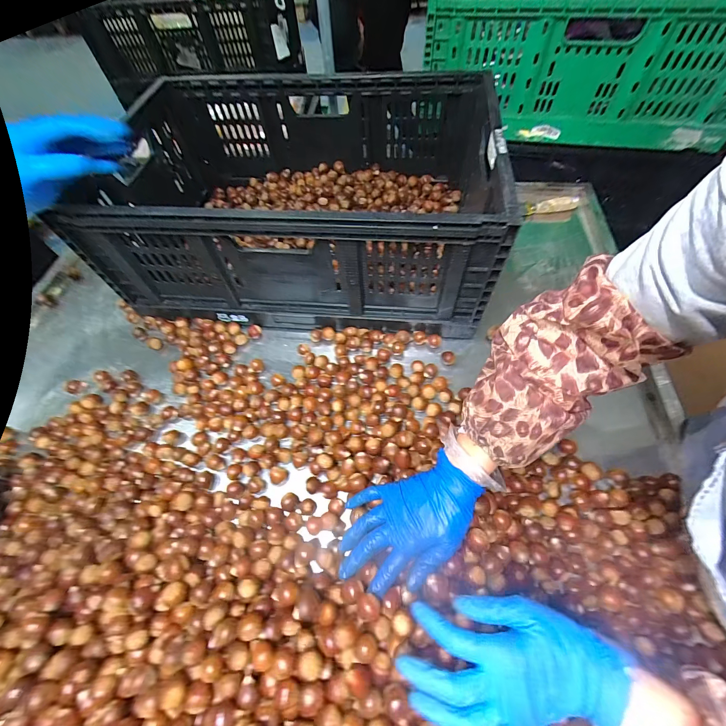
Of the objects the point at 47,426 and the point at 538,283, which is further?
the point at 538,283

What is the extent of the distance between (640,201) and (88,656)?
1199 mm

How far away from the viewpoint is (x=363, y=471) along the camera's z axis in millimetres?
426

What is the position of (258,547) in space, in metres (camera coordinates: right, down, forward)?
(-0.121, 0.212, 0.375)

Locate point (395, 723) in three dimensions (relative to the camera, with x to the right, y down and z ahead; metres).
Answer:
(0.028, 0.310, 0.280)

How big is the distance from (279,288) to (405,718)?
19.88 inches

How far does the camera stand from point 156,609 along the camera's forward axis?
13.24 inches

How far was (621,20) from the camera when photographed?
1.784ft

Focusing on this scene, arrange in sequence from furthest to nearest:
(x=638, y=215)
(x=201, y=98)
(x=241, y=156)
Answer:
(x=638, y=215)
(x=241, y=156)
(x=201, y=98)

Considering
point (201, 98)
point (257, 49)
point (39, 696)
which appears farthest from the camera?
point (257, 49)

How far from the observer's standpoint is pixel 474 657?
10.02 inches

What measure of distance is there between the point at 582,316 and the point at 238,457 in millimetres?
440

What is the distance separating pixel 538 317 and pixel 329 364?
0.29m

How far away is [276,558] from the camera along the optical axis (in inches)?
14.64

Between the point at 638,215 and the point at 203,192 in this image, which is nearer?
the point at 203,192

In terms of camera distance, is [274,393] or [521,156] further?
[521,156]

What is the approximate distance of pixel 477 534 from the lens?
1.129 ft

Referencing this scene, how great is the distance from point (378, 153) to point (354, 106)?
10.1 centimetres

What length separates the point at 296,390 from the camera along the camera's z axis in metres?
0.50

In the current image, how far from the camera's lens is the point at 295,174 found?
2.269 feet

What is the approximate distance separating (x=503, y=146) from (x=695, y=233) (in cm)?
29.4

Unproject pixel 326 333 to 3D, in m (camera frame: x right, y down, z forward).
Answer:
(-0.061, -0.049, 0.546)

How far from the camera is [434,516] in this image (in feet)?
1.10
